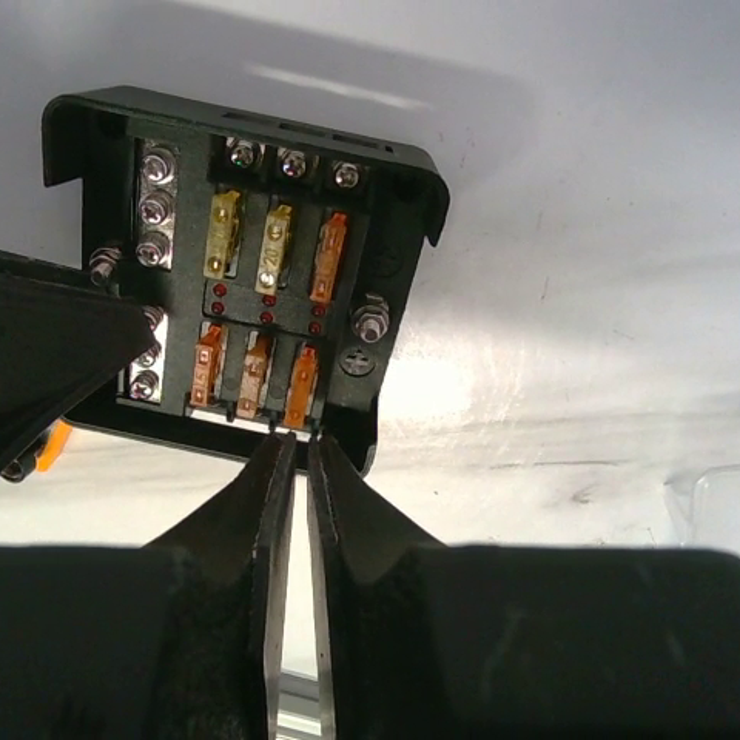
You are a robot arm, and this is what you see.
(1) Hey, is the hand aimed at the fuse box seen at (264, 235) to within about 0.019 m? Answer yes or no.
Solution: no
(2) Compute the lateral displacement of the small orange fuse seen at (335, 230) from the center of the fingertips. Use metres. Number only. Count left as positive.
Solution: -0.011
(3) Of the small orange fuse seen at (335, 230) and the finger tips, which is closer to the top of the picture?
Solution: the small orange fuse seen at (335, 230)
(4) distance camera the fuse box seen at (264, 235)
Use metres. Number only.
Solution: 0.140
